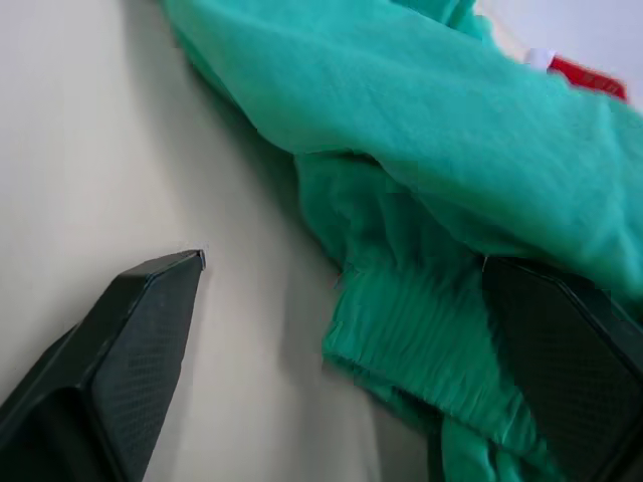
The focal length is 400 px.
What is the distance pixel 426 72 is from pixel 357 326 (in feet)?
0.20

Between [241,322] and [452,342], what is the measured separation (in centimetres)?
5.0

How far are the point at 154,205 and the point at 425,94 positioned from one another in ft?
0.24

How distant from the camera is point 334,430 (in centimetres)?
9.2

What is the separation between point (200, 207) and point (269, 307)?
0.03 meters

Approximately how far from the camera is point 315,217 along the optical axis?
0.353ft

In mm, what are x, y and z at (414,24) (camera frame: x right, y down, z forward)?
(23, -54, 98)

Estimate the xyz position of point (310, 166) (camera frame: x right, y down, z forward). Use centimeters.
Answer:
(-0.3, -1.8, 10.1)

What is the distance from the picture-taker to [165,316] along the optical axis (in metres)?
0.07

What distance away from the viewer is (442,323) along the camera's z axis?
0.09m

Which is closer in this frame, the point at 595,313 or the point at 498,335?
the point at 595,313

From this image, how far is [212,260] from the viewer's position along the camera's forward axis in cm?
10.2

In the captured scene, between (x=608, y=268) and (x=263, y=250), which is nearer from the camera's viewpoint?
(x=608, y=268)

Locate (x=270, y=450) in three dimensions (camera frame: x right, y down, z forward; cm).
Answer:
(-1.1, 4.6, 8.5)

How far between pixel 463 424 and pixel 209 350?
0.06 m

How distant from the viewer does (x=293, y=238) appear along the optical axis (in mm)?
116

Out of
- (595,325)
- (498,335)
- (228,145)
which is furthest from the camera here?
(228,145)

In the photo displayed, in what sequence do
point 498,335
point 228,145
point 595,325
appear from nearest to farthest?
point 595,325, point 498,335, point 228,145

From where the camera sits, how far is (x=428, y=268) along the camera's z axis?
3.76 inches

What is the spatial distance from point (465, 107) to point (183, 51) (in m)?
0.10

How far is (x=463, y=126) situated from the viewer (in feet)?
0.26

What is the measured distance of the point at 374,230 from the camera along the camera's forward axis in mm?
99
